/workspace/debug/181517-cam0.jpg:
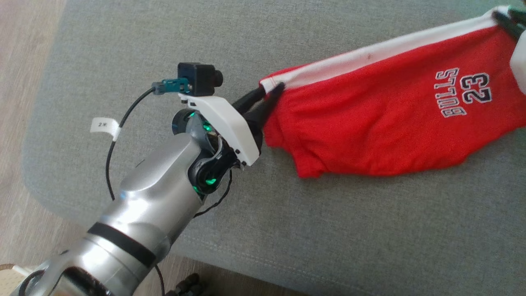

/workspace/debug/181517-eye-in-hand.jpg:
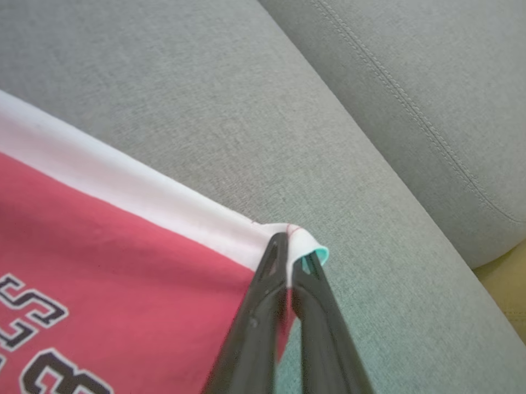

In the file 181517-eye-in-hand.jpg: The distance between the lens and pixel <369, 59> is 30.4 centimetres.
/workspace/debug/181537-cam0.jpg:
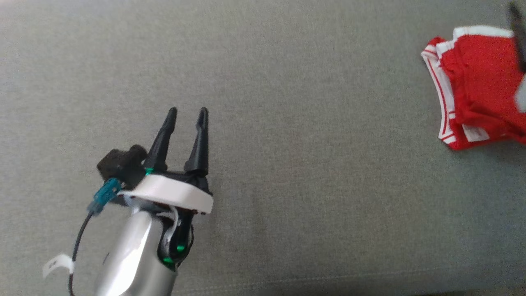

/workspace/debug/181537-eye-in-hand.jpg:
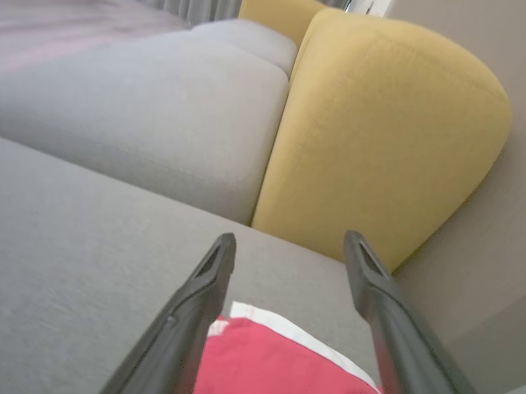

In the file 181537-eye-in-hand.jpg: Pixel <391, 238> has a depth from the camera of 45.8 centimetres.
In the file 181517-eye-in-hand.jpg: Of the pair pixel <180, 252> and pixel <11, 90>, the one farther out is pixel <11, 90>.
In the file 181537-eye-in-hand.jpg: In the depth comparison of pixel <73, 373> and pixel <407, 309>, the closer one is pixel <407, 309>.
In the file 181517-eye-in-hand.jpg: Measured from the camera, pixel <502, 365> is 16.3 centimetres away.
